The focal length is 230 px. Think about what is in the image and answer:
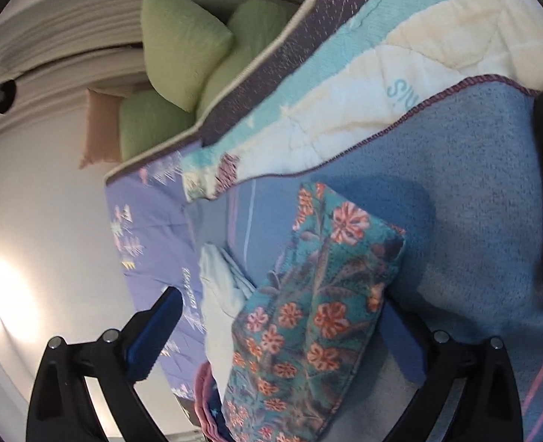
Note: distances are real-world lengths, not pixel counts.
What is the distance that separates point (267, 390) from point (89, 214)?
1367 mm

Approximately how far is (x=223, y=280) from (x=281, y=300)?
0.139m

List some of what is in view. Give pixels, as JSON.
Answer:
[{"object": "blue blanket", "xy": [480, 209]}]

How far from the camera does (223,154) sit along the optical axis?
1.199ft

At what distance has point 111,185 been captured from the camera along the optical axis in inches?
38.47

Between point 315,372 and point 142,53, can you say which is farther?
point 142,53

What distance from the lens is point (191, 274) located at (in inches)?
30.87

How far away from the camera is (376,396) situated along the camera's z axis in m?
0.085

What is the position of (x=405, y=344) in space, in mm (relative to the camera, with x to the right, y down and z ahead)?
(48, 44, 64)

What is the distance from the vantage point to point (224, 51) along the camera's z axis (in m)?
0.434

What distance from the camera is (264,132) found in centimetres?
23.2

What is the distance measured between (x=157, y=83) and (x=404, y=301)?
3.106 ft

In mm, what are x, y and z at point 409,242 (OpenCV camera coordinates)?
(58, 9, 85)

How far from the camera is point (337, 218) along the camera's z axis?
0.110 metres

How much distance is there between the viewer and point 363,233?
96 millimetres

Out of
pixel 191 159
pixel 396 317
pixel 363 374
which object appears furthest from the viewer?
pixel 191 159

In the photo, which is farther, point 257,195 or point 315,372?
point 257,195

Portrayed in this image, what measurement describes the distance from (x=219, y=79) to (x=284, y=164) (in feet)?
1.617
